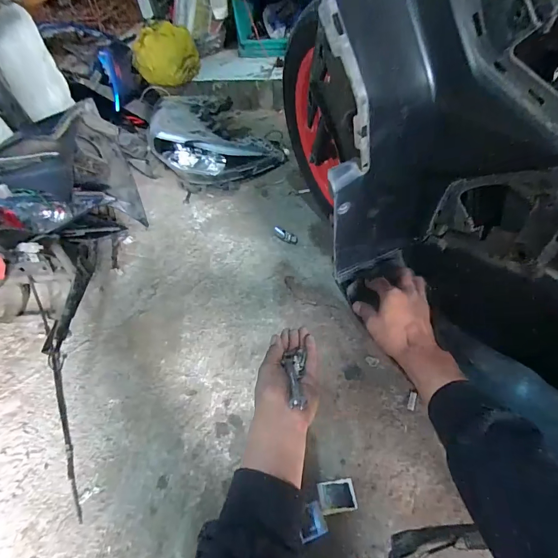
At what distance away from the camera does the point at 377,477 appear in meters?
0.606

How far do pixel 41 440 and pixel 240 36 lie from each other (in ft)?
4.989

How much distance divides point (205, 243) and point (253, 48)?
3.198 ft

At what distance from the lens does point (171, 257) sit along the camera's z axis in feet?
3.147

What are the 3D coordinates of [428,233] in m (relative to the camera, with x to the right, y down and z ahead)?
(0.211, -0.064, 0.496)

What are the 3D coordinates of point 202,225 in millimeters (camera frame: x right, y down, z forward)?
(-224, -156, 1031)

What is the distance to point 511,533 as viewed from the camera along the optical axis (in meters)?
0.235

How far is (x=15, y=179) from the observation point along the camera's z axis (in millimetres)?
688

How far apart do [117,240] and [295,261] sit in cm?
51.1

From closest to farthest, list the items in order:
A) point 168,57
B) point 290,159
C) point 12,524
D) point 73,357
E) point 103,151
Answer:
point 12,524 < point 73,357 < point 103,151 < point 290,159 < point 168,57

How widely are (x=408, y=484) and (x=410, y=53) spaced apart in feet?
2.062

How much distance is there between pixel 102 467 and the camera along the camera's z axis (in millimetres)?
647

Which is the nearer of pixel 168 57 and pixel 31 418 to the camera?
pixel 31 418

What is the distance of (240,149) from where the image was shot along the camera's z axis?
1078 mm

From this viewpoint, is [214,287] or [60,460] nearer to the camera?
[60,460]

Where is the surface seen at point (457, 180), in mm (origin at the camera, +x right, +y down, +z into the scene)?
(200, -110, 393)

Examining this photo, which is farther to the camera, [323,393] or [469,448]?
[323,393]

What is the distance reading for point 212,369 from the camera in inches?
29.63

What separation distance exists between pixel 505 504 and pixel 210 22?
170.3 centimetres

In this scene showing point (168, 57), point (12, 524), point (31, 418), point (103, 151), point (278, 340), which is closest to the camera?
point (278, 340)

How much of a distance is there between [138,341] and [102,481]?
0.914ft

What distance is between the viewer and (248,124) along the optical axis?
4.581 ft

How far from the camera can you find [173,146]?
111.8 cm
